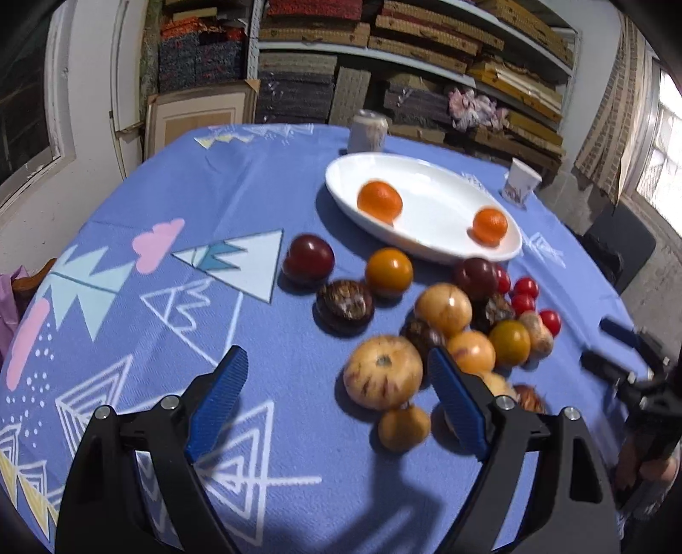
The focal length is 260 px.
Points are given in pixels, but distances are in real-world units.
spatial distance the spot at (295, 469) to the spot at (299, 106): 1.45 m
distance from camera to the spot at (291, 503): 0.10 m
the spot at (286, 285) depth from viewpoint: 0.21 m
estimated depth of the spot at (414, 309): 0.18 m
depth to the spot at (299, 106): 1.14 m
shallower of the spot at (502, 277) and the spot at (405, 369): the spot at (405, 369)
